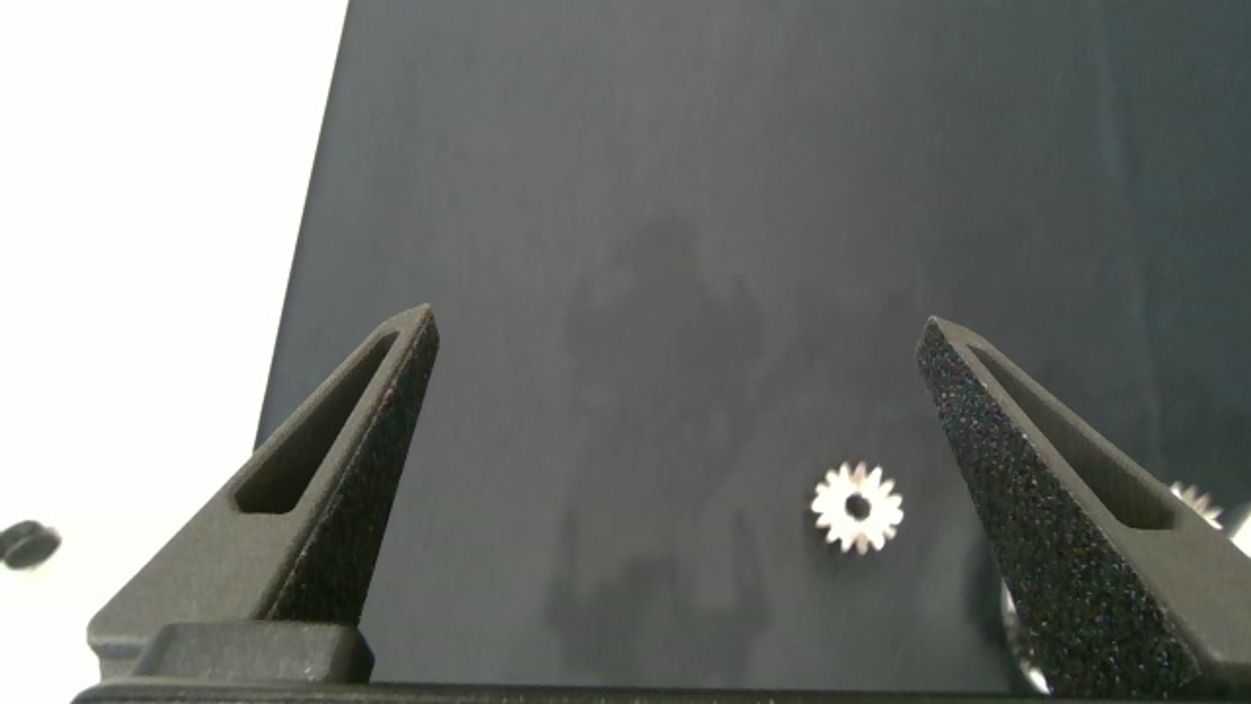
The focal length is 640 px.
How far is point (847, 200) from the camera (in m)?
0.465
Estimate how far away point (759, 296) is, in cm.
44.6
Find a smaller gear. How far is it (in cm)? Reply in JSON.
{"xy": [857, 511], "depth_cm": 39.8}
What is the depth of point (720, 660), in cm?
37.8
